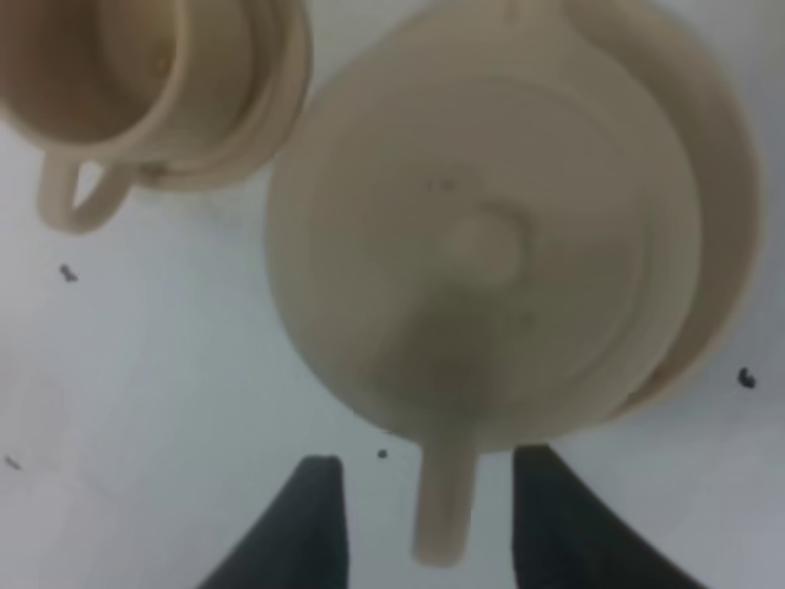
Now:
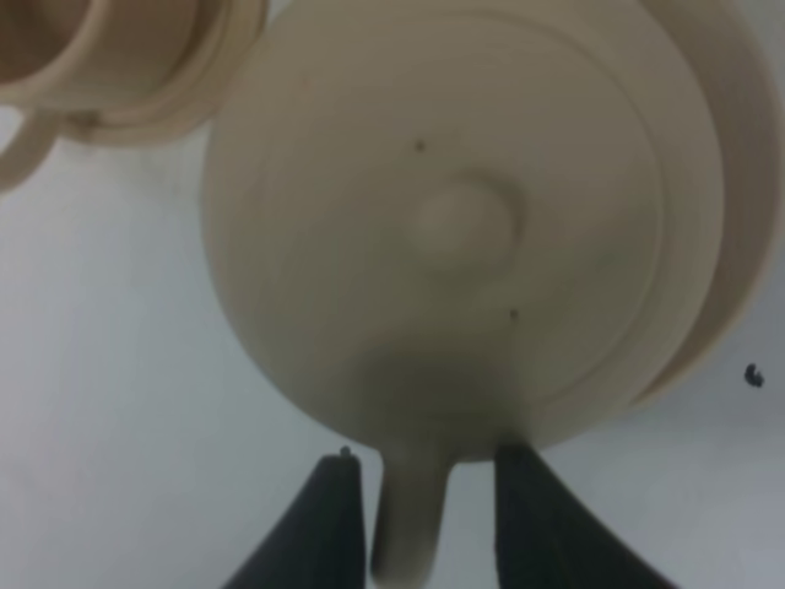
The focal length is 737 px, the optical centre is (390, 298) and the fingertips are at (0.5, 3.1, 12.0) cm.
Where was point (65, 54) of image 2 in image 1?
[149, 117]
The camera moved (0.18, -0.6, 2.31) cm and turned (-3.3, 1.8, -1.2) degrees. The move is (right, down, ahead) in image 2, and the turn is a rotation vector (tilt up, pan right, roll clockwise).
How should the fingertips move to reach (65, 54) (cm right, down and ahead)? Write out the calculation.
Same point in image 1: (149, 117)
Lens distortion: small
Corrected for the turn = (149, 117) rotated by (3.3, -1.8, 1.2) degrees = (123, 64)
Parallax in x = 123 - 65 = 58 px
Pixels from centre = 123 - 390 = -267 px
Depth = (focal length * move right - pixels from centre * move ahead) / parallax = (737 * 0.18 - (-267) * 2.31) / 58 = (132.66 - (-616.77)) / 58 = 749.43 / 58 = 12.9 cm
Right of the camera = (x - centre x) * depth / focal length = (65 - 390) * 12.9 / 737 = -5.7 cm
Down from the camera = (y - centre y) * depth / focal length = (54 - 298) * 12.9 / 737 = -4.3 cm
From the fingertips = (right, down, depth) - fingertips = (-5.7, -4.3, 12.9) - (0.5, 3.1, 12.0) = (-6.2, -7.4, 0.9) cm
Between the fingers? no
